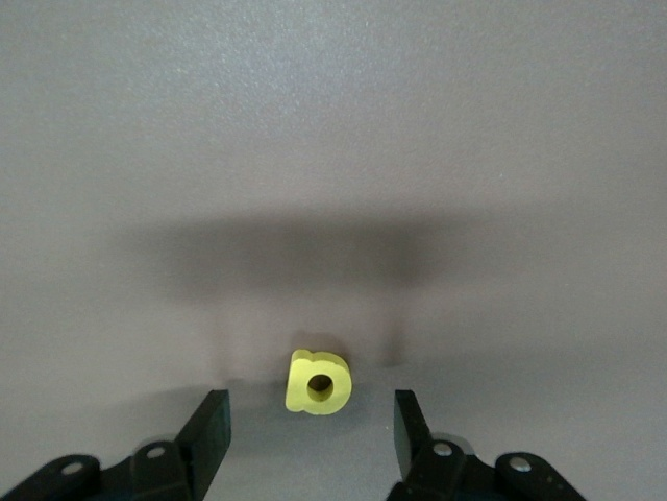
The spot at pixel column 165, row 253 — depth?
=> Roughly 15 cm
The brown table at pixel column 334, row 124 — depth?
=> Roughly 14 cm
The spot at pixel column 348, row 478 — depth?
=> Roughly 18 cm
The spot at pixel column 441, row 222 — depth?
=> Roughly 15 cm
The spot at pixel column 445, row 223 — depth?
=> Roughly 15 cm
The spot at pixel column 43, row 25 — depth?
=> Roughly 13 cm
